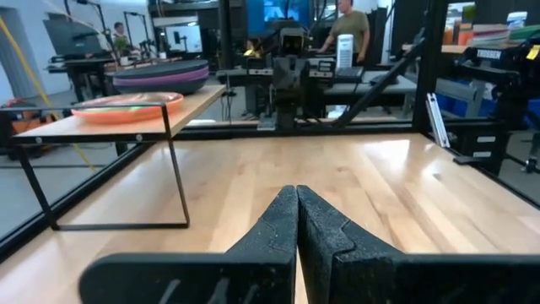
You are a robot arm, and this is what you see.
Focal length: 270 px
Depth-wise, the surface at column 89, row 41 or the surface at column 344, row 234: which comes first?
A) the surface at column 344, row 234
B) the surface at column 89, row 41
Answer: A
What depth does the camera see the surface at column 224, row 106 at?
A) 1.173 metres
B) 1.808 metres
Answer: A
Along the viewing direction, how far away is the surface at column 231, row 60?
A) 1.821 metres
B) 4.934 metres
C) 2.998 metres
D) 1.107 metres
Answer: D
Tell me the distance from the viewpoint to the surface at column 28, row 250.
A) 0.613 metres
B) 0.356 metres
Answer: B
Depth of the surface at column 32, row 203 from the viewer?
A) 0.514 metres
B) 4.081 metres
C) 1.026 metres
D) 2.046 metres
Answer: D
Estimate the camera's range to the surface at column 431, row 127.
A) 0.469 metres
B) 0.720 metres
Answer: B
